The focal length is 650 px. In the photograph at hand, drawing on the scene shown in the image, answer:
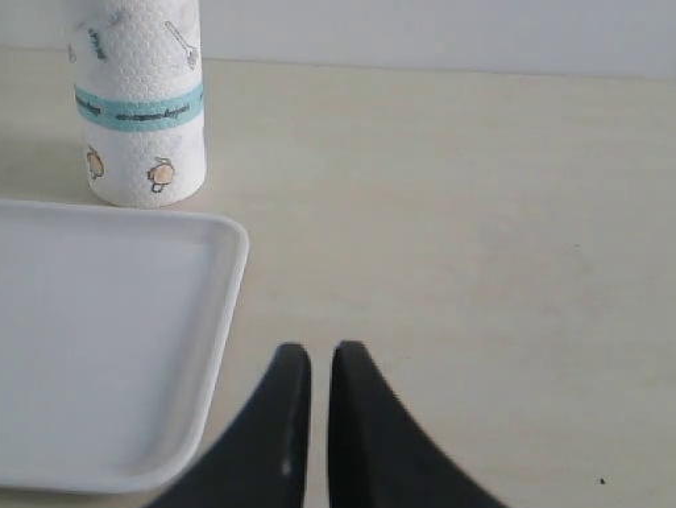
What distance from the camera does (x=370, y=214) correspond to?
0.454 m

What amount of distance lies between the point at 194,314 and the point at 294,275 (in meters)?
0.067

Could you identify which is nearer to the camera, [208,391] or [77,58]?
[208,391]

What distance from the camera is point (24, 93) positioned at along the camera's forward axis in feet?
1.895

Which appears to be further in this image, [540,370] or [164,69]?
[164,69]

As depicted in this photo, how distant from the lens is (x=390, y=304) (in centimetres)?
38.3

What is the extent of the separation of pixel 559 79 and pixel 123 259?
47.6cm

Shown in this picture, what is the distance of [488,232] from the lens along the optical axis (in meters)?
0.444

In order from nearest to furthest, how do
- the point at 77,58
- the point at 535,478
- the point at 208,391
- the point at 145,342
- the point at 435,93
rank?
1. the point at 535,478
2. the point at 208,391
3. the point at 145,342
4. the point at 77,58
5. the point at 435,93

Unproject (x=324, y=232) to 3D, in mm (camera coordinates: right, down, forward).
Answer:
(-9, -14, 435)

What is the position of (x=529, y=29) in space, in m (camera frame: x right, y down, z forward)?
(0.186, -0.219, 0.628)

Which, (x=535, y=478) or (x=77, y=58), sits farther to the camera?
(x=77, y=58)

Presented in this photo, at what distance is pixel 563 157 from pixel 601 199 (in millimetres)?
62

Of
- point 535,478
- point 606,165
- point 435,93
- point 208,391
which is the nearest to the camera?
point 535,478

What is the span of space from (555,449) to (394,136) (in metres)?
0.306

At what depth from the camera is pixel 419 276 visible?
405 millimetres

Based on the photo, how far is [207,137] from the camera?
0.529 meters

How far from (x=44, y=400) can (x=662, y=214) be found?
416 millimetres

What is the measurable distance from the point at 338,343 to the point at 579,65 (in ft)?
1.475

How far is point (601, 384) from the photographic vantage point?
0.344 m

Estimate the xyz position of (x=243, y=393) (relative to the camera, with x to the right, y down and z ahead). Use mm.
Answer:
(-47, 69, 327)

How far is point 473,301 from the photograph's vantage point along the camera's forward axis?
38.9 cm

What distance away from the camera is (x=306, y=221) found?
1.460 feet
